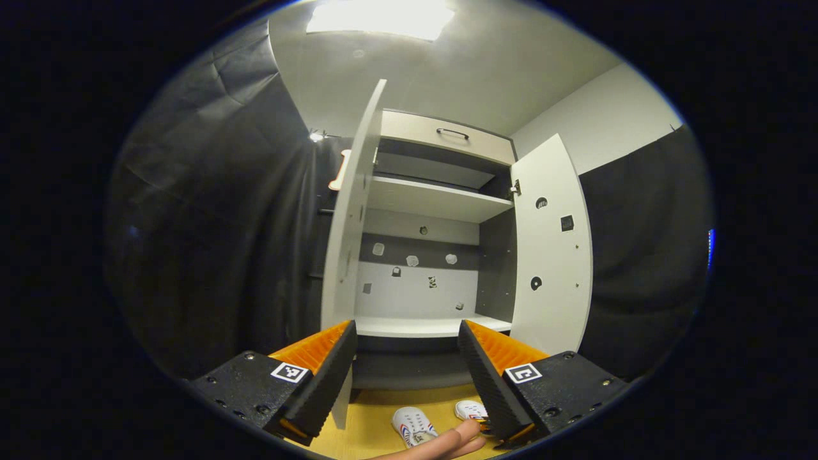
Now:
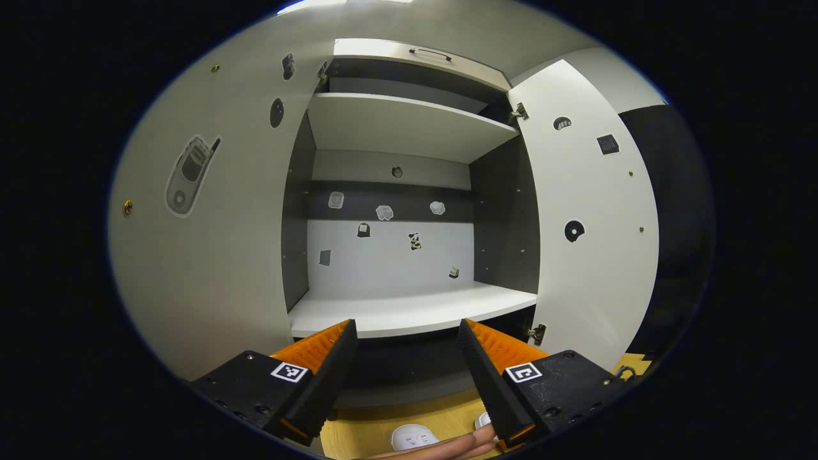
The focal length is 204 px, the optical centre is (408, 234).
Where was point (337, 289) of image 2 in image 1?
[373, 310]
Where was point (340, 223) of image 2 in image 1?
[380, 266]
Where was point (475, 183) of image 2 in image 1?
[482, 239]
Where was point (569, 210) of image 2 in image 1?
[535, 269]
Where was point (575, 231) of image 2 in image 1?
[536, 283]
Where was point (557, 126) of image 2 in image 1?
[538, 205]
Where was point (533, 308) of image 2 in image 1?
[508, 332]
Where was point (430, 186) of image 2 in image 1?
[447, 242]
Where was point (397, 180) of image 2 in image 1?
[423, 237]
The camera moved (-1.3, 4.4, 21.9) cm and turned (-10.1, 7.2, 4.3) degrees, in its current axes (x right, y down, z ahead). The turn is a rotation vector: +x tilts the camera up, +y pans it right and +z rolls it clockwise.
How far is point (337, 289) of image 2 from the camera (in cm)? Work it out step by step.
In image 1: (373, 310)
Lens distortion: too large to triangulate
Depth by eye ≈ 49.3 cm
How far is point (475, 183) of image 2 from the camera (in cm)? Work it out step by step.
In image 1: (482, 239)
Lens distortion: too large to triangulate
Depth by eye ≈ 58.5 cm
